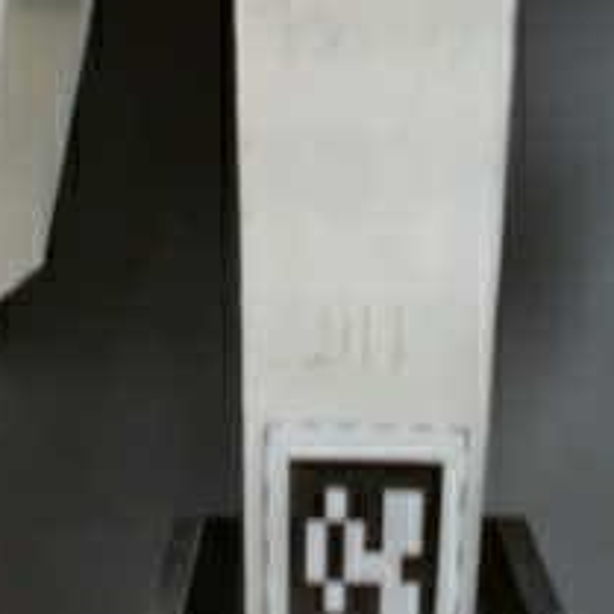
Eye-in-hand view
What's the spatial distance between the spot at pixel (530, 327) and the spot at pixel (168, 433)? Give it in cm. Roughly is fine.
9 centimetres
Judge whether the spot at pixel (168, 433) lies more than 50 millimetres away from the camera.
yes
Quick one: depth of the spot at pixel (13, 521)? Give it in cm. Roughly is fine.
13 centimetres
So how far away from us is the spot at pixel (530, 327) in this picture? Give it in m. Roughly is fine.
0.11 metres
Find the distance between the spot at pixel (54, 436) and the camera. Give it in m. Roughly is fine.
0.13 metres
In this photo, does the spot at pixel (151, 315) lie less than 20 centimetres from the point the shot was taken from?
yes
